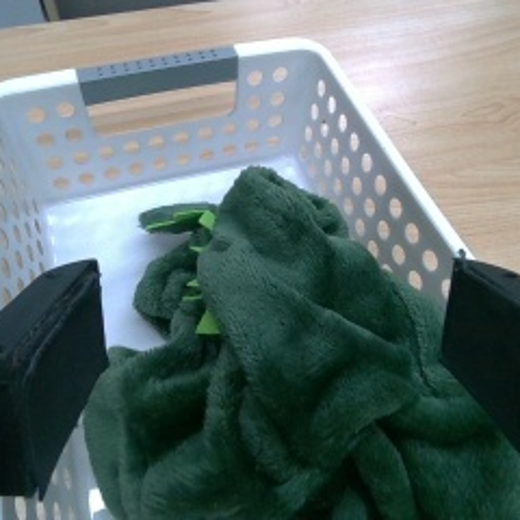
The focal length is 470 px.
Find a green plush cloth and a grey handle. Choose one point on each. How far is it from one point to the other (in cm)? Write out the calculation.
Green plush cloth: at (297, 417), depth ≈ 13.5 cm
Grey handle: at (135, 79), depth ≈ 22.7 cm
Offset in the image plane ≈ 14.8 cm
Depth offset = 22.7 − 13.5 = 9.2 cm
Distance = √(offset in the image plane² + depth offset²) = √(14.8² + 9.2²) = 17.4 cm
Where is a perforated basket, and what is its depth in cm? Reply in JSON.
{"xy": [70, 176], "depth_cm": 26.0}
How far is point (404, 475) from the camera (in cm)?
15.6
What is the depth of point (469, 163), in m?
0.304
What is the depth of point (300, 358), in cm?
14.0
